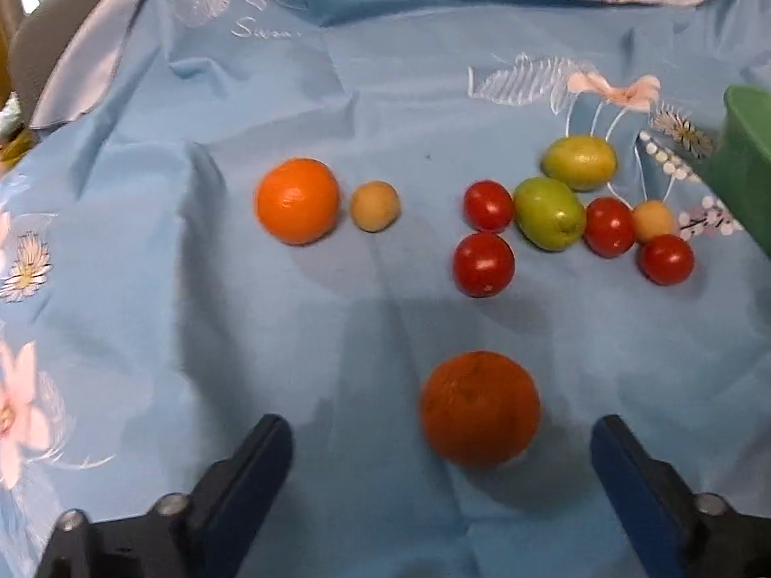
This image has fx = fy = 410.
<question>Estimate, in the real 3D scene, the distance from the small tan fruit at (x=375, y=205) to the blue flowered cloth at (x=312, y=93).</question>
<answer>11.0cm</answer>
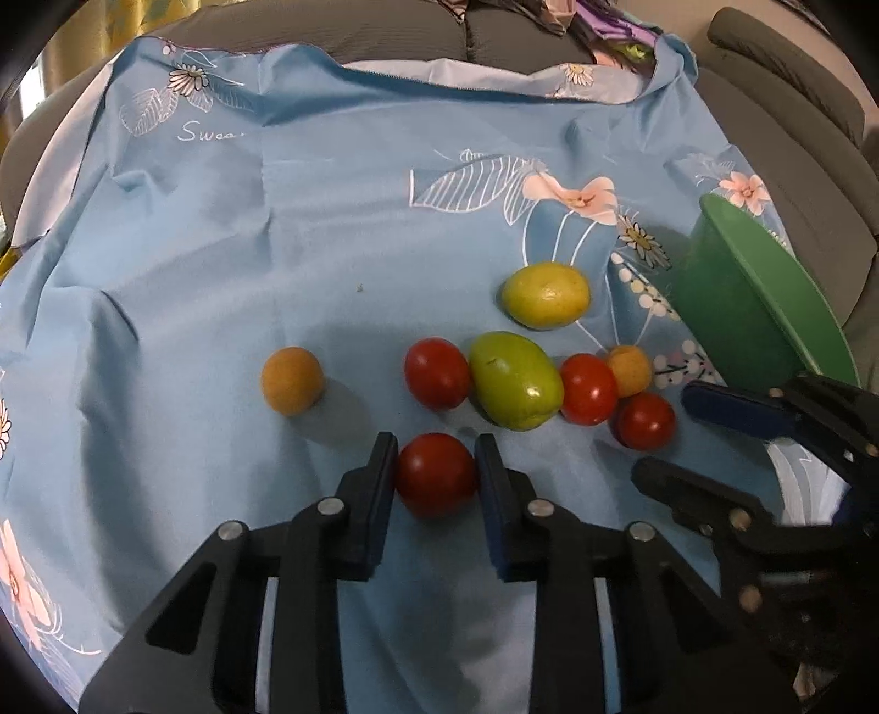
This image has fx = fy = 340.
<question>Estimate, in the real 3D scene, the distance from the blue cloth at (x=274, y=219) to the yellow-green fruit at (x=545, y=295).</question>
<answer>14.2cm</answer>
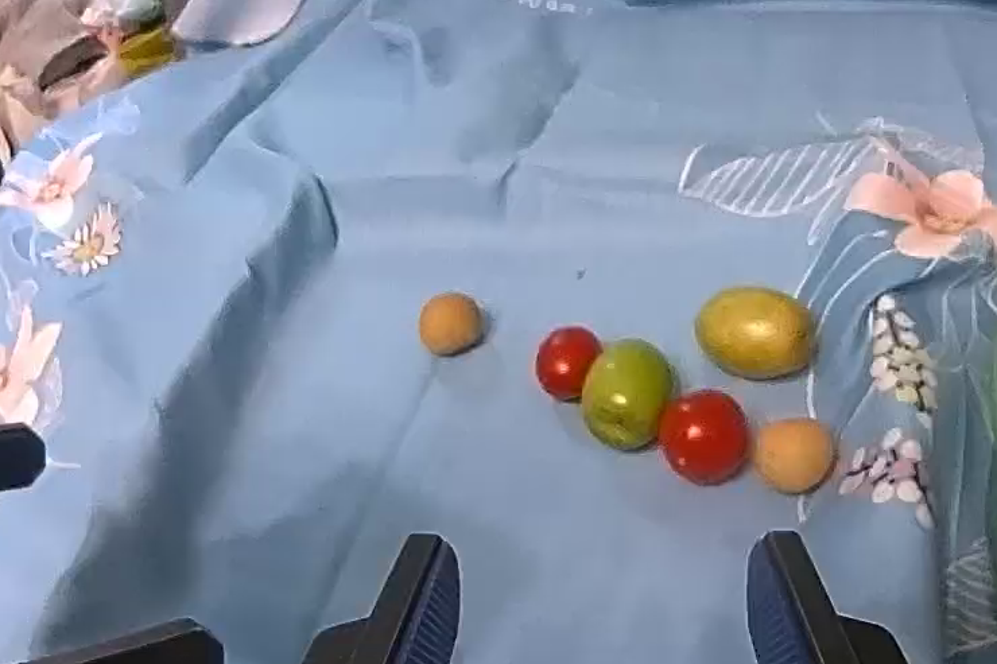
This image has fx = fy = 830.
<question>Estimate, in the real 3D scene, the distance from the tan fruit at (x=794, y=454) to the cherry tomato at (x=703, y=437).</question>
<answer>3.0cm</answer>
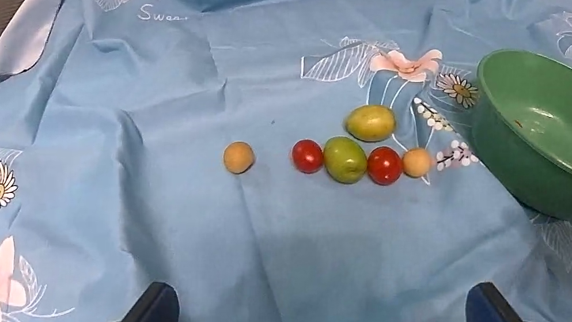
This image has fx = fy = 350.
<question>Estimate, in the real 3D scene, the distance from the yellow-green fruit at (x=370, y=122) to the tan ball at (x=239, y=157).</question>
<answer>11.9cm</answer>
